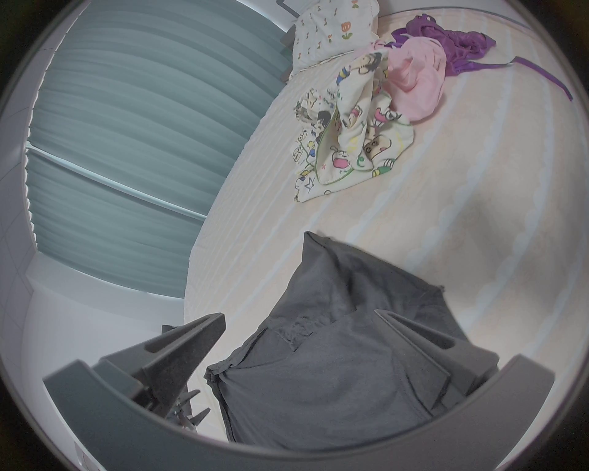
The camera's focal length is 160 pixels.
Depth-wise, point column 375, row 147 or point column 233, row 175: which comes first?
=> point column 375, row 147
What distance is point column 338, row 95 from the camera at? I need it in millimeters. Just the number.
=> 147
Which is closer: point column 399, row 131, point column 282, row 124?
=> point column 399, row 131
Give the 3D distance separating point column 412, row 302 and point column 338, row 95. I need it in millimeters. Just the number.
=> 238
